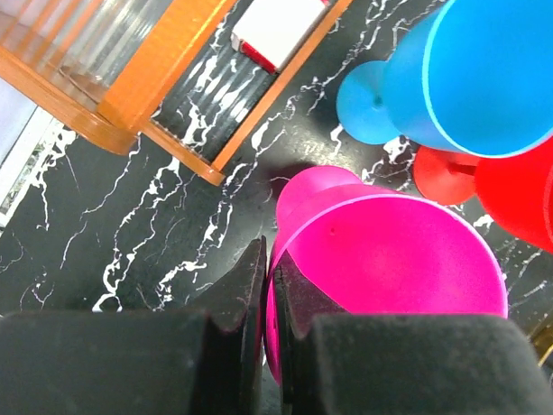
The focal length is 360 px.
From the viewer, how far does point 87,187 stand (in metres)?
0.319

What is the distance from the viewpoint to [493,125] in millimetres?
200

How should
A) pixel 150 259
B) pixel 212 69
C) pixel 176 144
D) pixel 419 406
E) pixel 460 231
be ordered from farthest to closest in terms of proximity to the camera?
pixel 150 259 > pixel 212 69 > pixel 176 144 > pixel 460 231 > pixel 419 406

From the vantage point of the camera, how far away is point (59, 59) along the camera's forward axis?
16.4 cm

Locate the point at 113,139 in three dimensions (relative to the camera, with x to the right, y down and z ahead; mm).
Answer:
(-71, -30, 153)

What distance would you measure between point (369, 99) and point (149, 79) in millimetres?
218

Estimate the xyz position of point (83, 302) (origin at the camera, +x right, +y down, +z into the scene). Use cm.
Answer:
(-18.7, 9.2, 33.8)

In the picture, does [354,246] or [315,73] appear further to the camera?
[315,73]

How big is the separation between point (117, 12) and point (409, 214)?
0.290 m

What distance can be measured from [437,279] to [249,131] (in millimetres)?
195

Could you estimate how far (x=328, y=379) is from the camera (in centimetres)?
3.0

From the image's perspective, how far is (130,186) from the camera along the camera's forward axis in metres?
0.322

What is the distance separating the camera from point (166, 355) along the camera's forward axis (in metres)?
0.031

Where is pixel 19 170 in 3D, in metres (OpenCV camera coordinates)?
(-0.234, -0.034, 0.317)

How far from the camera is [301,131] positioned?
12.74 inches

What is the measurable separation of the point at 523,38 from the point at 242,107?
0.679ft

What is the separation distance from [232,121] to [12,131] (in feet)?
0.655

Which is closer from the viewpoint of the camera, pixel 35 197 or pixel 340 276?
pixel 340 276

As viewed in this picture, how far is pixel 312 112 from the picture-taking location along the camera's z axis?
0.321 metres

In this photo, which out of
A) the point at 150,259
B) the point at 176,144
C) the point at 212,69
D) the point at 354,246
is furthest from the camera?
the point at 150,259

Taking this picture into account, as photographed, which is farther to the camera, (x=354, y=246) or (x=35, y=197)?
(x=35, y=197)

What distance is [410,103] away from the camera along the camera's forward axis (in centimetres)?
18.2

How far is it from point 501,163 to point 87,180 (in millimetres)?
327
